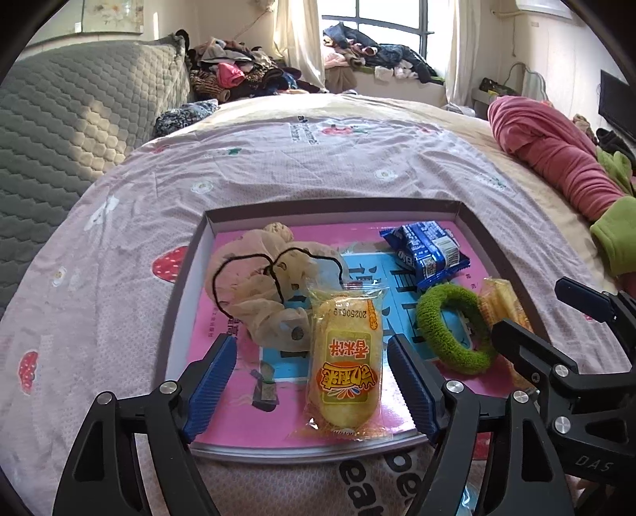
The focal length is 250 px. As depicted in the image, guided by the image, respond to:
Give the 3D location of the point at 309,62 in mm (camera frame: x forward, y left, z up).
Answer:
(1564, 40, 1843)

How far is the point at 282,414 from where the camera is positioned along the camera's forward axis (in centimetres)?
14.1

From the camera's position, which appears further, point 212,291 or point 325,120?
point 325,120

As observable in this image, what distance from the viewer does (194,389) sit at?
7.2cm

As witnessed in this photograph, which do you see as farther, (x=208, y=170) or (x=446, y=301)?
(x=208, y=170)

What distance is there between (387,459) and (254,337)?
0.120m

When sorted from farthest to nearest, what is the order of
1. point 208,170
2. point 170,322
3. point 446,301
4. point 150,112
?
1. point 150,112
2. point 208,170
3. point 446,301
4. point 170,322

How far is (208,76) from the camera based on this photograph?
1052 millimetres

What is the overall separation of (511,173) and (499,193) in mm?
228

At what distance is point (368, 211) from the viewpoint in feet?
0.852

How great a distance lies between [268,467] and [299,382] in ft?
0.214

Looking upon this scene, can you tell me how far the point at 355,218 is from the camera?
0.860 feet

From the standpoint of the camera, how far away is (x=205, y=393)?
7.6 cm

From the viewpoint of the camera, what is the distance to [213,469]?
11.2cm

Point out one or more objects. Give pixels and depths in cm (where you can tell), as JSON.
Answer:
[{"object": "yellow rice-cracker packet", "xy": [346, 364], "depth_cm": 13.0}, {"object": "shallow tray", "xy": [187, 278], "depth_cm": 19.3}, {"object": "blue snack packet", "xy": [427, 254], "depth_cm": 20.2}, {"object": "green hair ring", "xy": [449, 330]}, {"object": "beige scrunchie", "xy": [262, 285], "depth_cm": 16.4}]

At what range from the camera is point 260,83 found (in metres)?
1.216

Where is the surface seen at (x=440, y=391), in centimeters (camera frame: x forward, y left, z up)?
(7.0, -4.4, -4.2)

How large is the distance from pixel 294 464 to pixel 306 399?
1.85 inches
